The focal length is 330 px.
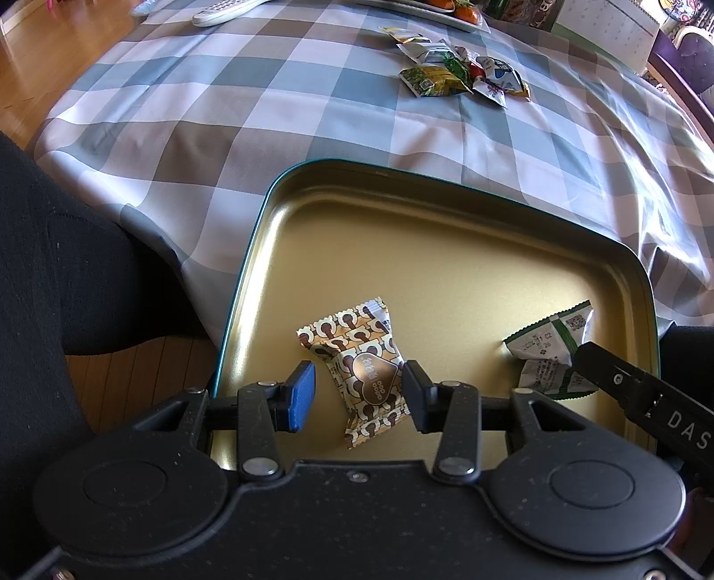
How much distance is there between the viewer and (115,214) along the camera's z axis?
18.1cm

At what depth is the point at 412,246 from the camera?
21.4 centimetres

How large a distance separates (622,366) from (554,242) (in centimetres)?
12.4

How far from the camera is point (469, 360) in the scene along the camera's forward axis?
19.4 centimetres

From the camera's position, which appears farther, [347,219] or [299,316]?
[347,219]

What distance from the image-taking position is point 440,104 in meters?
0.30

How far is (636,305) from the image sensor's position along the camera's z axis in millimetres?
216

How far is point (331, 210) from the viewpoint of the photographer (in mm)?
213

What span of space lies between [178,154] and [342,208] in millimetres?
152

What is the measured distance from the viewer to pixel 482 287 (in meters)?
0.21

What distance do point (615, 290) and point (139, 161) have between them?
1.421 ft

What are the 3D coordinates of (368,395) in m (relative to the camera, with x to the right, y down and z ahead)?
(0.004, 0.049, 0.149)

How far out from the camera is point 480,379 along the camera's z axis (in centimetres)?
19.1

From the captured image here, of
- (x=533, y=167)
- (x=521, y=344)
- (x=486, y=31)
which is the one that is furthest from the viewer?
(x=486, y=31)

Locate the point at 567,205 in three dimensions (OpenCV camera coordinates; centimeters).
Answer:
(20.5, -8.5, 27.6)

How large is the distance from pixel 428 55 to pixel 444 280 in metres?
0.29

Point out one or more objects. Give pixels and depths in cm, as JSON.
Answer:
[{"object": "checked tablecloth", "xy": [250, 107], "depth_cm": 25.7}, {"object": "brown patterned snack", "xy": [357, 362], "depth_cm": 15.4}, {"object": "gold tin", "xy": [446, 232], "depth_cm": 22.1}]

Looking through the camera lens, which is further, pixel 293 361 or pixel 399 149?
pixel 399 149
